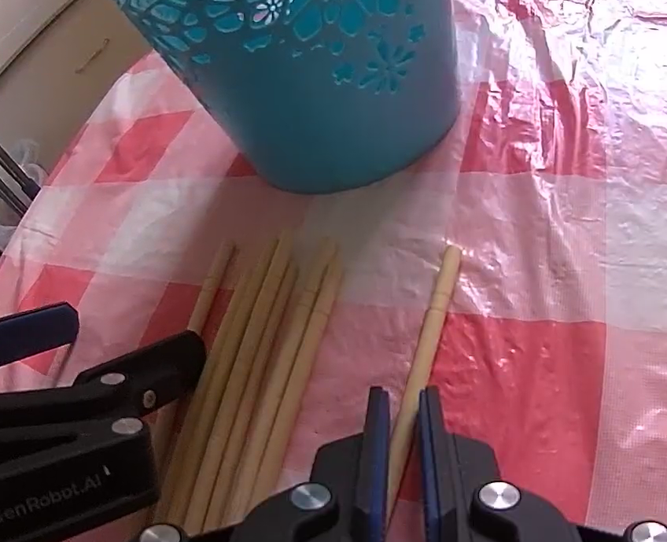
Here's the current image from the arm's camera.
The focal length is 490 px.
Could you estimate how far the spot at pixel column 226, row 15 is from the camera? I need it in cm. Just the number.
12

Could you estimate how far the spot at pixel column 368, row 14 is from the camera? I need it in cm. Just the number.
13

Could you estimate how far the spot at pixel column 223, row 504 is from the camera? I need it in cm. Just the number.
13

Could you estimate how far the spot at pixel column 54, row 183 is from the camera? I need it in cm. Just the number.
29

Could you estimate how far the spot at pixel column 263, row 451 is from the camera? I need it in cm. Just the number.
14

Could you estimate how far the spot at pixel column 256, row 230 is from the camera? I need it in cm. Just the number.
19

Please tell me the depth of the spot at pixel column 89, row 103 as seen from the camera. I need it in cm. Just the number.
116

